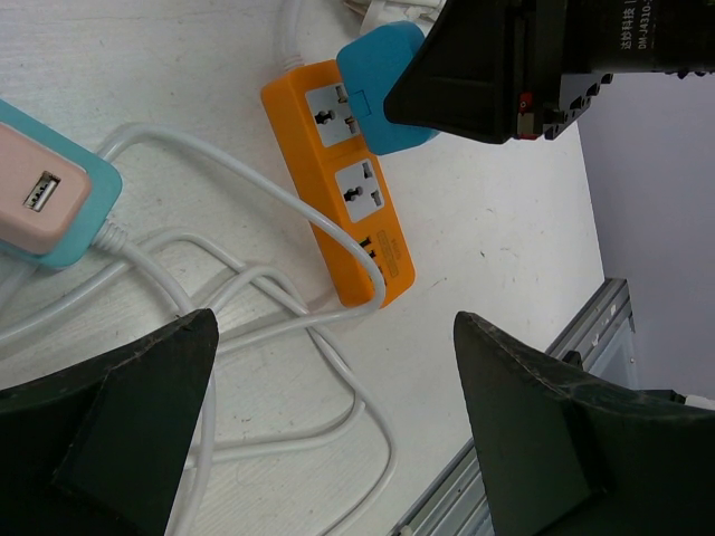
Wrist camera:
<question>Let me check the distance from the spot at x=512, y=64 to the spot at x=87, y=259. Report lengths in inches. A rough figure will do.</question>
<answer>~8 in</answer>
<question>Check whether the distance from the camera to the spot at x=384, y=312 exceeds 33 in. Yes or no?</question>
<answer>no</answer>
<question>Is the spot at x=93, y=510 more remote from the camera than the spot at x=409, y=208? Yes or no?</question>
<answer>no</answer>
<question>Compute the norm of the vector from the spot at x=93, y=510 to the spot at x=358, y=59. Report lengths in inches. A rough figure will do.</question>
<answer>~9 in</answer>
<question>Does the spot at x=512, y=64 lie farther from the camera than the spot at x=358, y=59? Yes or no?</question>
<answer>no</answer>
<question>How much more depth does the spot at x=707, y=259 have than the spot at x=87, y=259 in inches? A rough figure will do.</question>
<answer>~15 in</answer>
